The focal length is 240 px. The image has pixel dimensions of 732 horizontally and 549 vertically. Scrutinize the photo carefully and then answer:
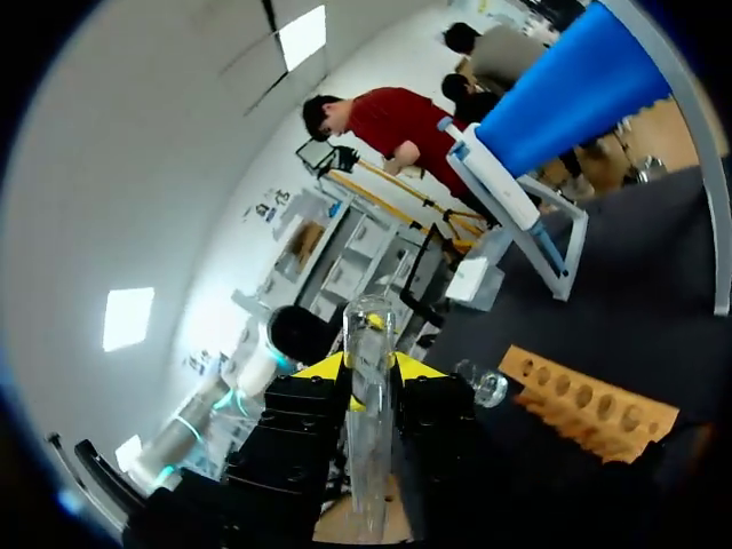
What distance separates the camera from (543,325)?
0.30 metres

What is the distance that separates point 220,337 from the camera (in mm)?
2224

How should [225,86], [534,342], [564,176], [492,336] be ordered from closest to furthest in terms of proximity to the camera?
[534,342] → [492,336] → [225,86] → [564,176]

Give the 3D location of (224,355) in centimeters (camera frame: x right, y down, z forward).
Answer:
(-164.1, 97.5, 222.4)

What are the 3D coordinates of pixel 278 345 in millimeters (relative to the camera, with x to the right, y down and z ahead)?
(-117, 99, 280)

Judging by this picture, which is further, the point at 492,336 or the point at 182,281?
the point at 182,281

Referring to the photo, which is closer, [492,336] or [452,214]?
[492,336]

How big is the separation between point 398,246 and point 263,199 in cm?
146.9

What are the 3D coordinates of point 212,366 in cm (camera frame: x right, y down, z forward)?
(-185.8, 115.1, 220.6)

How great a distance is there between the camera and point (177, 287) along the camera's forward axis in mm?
2001

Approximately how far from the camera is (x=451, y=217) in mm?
1928

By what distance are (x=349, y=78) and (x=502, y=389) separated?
3.35 m

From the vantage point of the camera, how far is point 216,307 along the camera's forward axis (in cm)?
222.4

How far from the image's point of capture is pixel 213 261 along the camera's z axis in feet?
7.29

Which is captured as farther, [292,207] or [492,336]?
[292,207]

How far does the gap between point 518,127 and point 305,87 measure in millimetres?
2957

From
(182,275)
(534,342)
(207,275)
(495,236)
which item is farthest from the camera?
(207,275)

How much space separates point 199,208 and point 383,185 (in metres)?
1.86

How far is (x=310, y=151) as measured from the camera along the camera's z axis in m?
1.56

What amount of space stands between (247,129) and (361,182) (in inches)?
51.25

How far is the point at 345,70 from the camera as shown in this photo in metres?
2.35

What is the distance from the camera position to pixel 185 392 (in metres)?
2.16

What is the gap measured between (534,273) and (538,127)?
330 millimetres
